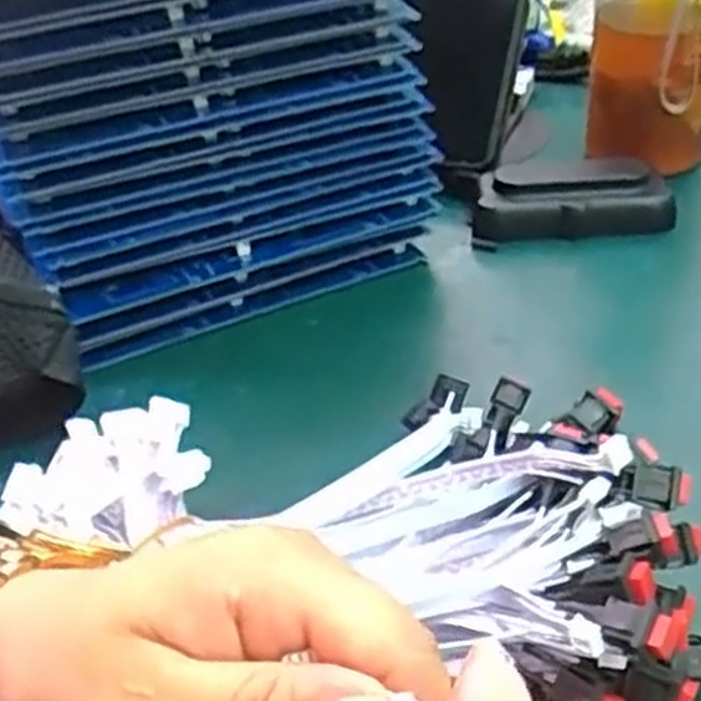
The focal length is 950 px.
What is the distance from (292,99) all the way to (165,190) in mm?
71

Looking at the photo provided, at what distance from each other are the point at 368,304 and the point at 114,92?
15.1 centimetres

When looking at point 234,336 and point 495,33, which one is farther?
point 495,33

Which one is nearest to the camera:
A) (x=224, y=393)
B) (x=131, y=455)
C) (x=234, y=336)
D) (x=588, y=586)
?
(x=588, y=586)

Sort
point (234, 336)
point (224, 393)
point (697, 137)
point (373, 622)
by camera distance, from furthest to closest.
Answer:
point (697, 137)
point (234, 336)
point (224, 393)
point (373, 622)

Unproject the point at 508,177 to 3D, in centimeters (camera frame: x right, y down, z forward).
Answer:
(8.8, -9.5, 53.2)

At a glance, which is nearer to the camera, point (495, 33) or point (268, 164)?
point (268, 164)

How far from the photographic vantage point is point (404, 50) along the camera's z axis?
1.528 feet

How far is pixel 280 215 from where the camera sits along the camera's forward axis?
0.47m

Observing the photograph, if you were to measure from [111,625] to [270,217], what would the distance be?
29.2cm

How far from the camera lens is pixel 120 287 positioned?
45.8 cm

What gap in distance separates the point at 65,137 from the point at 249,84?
0.268 ft

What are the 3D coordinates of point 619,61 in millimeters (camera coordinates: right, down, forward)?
(154, -165, 547)

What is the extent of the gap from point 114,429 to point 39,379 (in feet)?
0.24

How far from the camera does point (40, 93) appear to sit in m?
0.41

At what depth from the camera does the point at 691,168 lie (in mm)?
559

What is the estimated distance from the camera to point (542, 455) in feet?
0.95

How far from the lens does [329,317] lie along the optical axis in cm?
48.4

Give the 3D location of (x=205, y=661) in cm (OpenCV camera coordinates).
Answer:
(-3.1, 6.7, 20.5)

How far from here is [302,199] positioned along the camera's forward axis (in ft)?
1.56

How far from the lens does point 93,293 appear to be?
17.99 inches

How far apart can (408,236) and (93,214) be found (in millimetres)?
157

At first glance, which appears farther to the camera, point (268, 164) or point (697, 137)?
point (697, 137)
